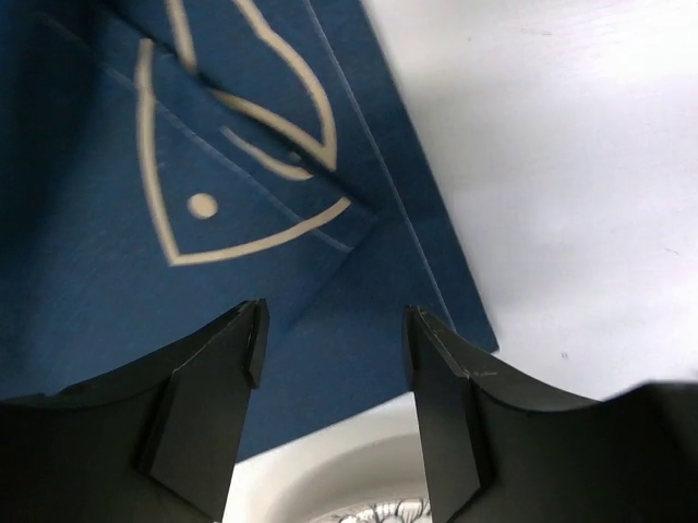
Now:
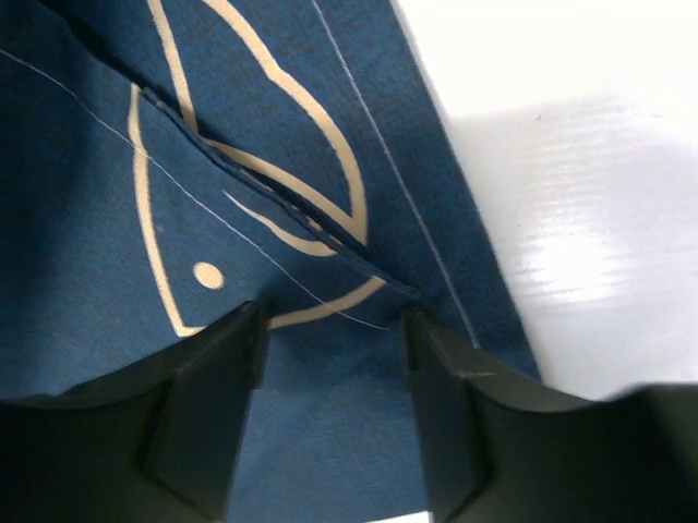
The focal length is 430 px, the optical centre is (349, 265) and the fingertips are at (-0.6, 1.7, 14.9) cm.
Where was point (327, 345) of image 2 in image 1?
[308, 257]
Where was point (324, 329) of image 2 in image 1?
[306, 242]
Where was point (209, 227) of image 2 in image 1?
[207, 161]
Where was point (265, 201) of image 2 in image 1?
[257, 136]
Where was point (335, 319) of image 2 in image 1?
[312, 235]
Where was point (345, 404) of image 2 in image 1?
[320, 316]
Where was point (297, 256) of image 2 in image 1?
[280, 181]
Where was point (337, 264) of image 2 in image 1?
[313, 186]
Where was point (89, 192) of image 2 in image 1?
[95, 134]
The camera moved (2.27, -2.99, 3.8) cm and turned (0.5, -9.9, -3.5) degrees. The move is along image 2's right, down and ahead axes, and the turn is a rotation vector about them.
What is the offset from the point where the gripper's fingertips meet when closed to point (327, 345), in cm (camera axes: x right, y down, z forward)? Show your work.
In image 1: (308, 257)
Lens distortion: small
With the camera's turn undone = (308, 257) rotated by (-0.5, 9.9, 3.5) degrees = (383, 261)
Parallax in y = 261 - 345 = -84 px
Pixels from centre = 261 - 265 = -4 px
Depth = (focal length * move down - pixels from centre * move ahead) / parallax = (430 * (-2.99) - (-4) * 3.8) / (-84) = (-1285.7 - (-15.2)) / (-84) = -1270.5 / (-84) = 15.1 cm
Right of the camera = (x - centre x) * depth / focal length = (327 - 349) * 15.1 / 430 = -0.8 cm
Down from the camera = (y - centre y) * depth / focal length = (345 - 265) * 15.1 / 430 = 2.8 cm
Offset = (right, down, depth) - fingertips = (-0.8, 2.8, 15.1) - (-0.6, 1.7, 14.9) = (-0.2, 1.1, 0.2) cm
Between the fingers? yes
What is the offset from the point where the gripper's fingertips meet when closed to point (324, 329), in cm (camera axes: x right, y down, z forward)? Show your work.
In image 1: (306, 242)
Lens distortion: small
With the camera's turn undone = (306, 242) rotated by (-0.5, 9.9, 3.5) degrees = (382, 246)
Parallax in y = 246 - 329 = -83 px
Pixels from centre = 246 - 265 = -19 px
Depth = (focal length * move down - pixels from centre * move ahead) / parallax = (430 * (-2.99) - (-19) * 3.8) / (-83) = (-1285.7 - (-72.2)) / (-83) = -1213.5 / (-83) = 14.6 cm
Right of the camera = (x - centre x) * depth / focal length = (324 - 349) * 14.6 / 430 = -0.8 cm
Down from the camera = (y - centre y) * depth / focal length = (329 - 265) * 14.6 / 430 = 2.2 cm
Offset = (right, down, depth) - fingertips = (-0.8, 2.2, 14.6) - (-0.6, 1.7, 14.9) = (-0.2, 0.5, -0.3) cm
Between the fingers? yes
